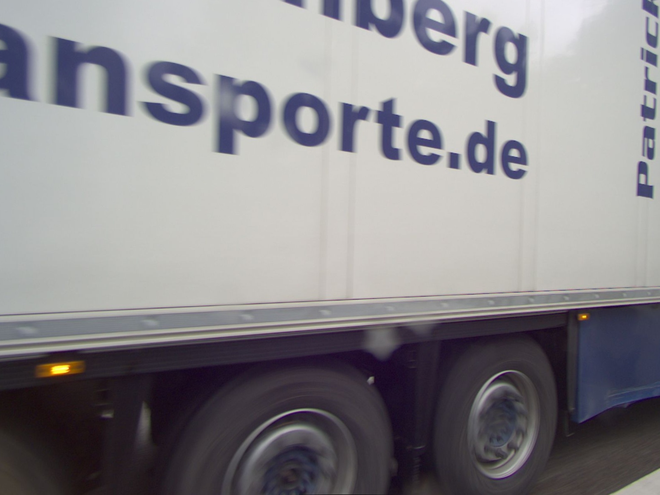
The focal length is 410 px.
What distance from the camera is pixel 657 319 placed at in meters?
2.93

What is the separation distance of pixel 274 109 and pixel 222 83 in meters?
0.25

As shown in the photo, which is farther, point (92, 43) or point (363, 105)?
point (363, 105)

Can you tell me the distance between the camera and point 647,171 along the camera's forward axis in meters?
2.81

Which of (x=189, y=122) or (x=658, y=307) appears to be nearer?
(x=189, y=122)

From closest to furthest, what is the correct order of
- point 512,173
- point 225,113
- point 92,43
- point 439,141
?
point 92,43 < point 225,113 < point 439,141 < point 512,173

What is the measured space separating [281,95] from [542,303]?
1.79 metres

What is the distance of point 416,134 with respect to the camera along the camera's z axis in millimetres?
1882

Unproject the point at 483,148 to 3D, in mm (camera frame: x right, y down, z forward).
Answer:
(790, -491, 2064)

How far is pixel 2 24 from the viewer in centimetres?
111

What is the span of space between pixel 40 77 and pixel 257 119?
0.64 meters

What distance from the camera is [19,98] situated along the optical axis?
1.25 meters

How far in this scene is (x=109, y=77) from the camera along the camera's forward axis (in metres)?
1.35

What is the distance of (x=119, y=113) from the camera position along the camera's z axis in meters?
1.32

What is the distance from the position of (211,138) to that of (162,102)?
0.59ft

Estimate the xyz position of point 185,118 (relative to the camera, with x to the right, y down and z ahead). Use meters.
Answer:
(-0.48, -0.42, 1.39)

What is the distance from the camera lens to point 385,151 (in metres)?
1.78

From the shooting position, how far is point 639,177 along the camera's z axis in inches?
109

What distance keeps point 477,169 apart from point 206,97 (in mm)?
1376

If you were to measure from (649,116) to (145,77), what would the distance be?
10.7 ft

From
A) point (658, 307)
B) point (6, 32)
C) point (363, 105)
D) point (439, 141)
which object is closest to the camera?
point (6, 32)

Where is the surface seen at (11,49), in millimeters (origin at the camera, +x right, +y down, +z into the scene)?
(-813, -488, 1078)

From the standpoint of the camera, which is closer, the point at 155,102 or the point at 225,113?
the point at 155,102
